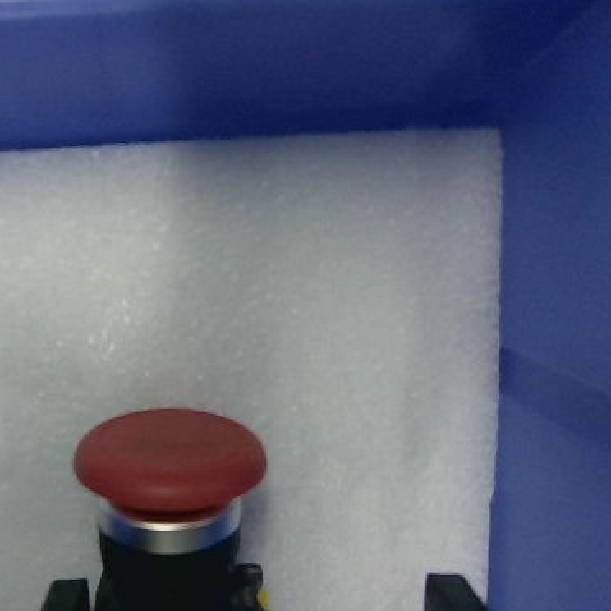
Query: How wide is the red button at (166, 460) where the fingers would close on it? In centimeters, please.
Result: Somewhere near 3.9cm.
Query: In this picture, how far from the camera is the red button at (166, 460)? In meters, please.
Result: Around 0.150m.
